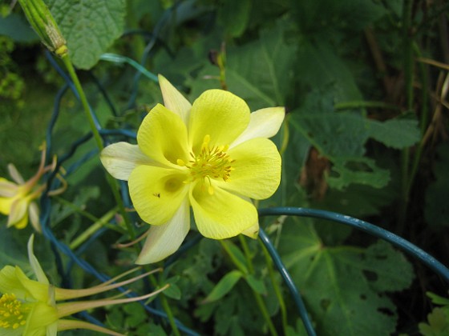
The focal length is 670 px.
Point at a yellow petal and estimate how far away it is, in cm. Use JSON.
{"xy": [166, 237], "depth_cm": 24.4}
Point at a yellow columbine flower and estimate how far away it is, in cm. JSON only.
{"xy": [198, 167], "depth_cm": 26.2}
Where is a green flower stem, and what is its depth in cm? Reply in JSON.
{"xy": [98, 142], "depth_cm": 26.8}
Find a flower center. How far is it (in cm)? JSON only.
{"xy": [210, 163], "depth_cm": 26.0}
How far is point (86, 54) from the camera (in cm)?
30.2
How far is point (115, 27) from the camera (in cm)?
30.8
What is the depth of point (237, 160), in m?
0.26
